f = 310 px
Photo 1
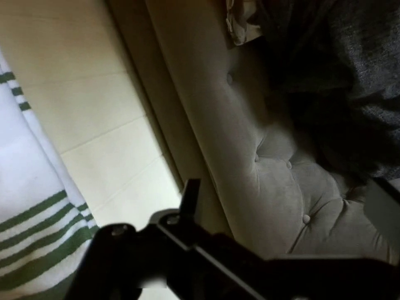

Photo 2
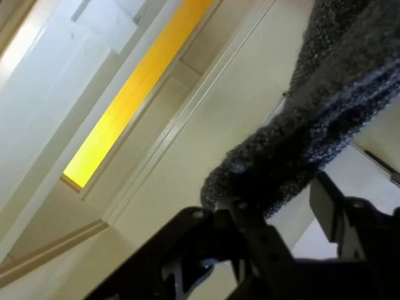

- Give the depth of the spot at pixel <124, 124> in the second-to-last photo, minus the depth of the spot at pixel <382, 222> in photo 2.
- 40.6 cm.
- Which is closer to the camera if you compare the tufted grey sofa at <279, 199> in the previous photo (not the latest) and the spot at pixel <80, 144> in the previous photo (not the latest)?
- The spot at pixel <80, 144> in the previous photo (not the latest).
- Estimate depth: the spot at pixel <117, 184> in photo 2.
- 162.8 cm.
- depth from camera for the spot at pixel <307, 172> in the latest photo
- 14.4 cm.
